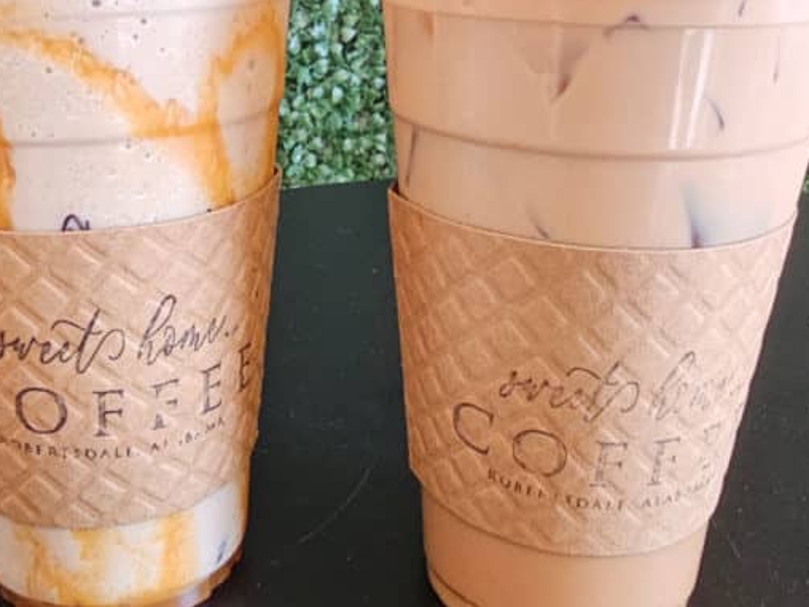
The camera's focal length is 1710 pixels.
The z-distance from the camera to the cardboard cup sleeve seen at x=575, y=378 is 346 millimeters.
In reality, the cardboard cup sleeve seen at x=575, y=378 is 71 millimeters wide.
